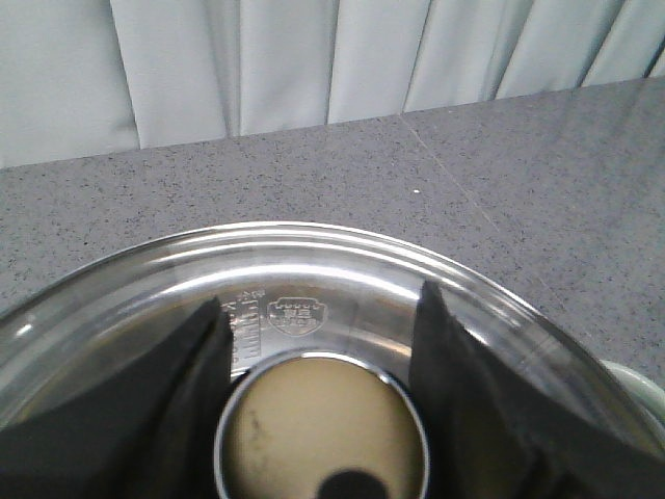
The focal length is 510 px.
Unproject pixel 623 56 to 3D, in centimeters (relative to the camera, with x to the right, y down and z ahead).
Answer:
(37.0, -21.6, 65.5)

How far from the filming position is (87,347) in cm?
18.4

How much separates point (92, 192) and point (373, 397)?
392 millimetres

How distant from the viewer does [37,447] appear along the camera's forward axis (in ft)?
0.205

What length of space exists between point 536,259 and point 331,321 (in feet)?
0.854

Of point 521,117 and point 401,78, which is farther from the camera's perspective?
point 521,117

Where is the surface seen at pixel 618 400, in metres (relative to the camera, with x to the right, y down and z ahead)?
(0.097, 0.059, 0.174)

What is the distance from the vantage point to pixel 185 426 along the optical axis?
86 millimetres

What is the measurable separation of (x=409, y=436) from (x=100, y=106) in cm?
42.1

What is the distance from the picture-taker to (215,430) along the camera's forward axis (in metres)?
0.102

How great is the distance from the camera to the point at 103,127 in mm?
447

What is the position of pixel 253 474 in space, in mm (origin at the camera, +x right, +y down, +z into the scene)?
(-14, 43, 90)

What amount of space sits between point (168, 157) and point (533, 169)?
0.356m

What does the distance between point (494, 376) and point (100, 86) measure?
0.423 meters

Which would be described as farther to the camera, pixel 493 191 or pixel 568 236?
pixel 493 191

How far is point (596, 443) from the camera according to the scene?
7.0 cm

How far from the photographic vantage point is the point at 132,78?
0.423 metres

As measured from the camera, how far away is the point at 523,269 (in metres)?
0.413

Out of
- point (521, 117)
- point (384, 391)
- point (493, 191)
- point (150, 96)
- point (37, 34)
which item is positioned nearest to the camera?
point (384, 391)

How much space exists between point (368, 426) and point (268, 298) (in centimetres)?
12.9

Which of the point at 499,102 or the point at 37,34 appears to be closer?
the point at 37,34

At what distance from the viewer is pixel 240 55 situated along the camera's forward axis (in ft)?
1.487

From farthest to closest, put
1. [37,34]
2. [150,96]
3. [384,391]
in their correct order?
[150,96] → [37,34] → [384,391]
